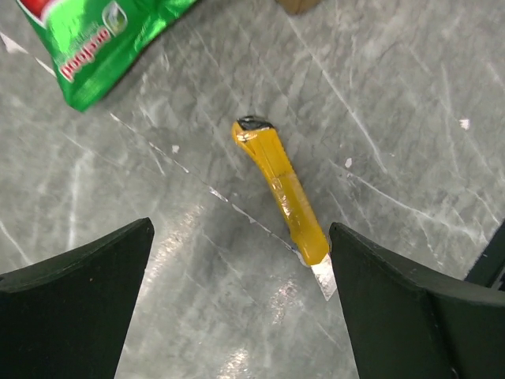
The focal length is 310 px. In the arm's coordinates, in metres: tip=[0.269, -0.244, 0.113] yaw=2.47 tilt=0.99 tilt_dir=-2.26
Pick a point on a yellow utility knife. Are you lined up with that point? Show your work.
Yellow utility knife: pixel (255, 134)
Going straight down, the gripper lands at: (241, 226)
Offset right in the image ≈ 0.010 m
Offset up in the image ≈ 0.071 m
Image right, in the arm's axes = (cos(yaw), sin(yaw)) = (cos(2.47), sin(2.47)) = (-0.783, 0.622)
Image up, in the arm's axes = (-sin(yaw), cos(yaw)) = (-0.622, -0.783)
Move = offset right × image right + offset up × image up = 0.010 × (-0.783, 0.622) + 0.071 × (-0.622, -0.783) = (-0.052, -0.049) m
Goal = tip + move = (0.269, -0.244) + (-0.052, -0.049) = (0.217, -0.293) m
Distance to move = √((-0.052)² + (-0.049)²) = 0.071 m
Lined up (within 0.02 m)? 0.071 ≥ 0.02, so no
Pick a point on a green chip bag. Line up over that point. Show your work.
Green chip bag: pixel (93, 39)
Going straight down, the gripper lands at: (241, 226)
Offset right in the image ≈ -0.101 m
Offset up in the image ≈ 0.125 m
Image right, in the arm's axes = (cos(yaw), sin(yaw)) = (cos(2.47), sin(2.47)) = (-0.783, 0.622)
Image up, in the arm's axes = (-sin(yaw), cos(yaw)) = (-0.622, -0.783)
Move = offset right × image right + offset up × image up = -0.101 × (-0.783, 0.622) + 0.125 × (-0.622, -0.783) = (0.001, -0.161) m
Goal = tip + move = (0.269, -0.244) + (0.001, -0.161) = (0.270, -0.405) m
Distance to move = √(0.001² + (-0.161)²) = 0.161 m
Already lined up (within 0.02 m)? 0.161 ≥ 0.02, so no
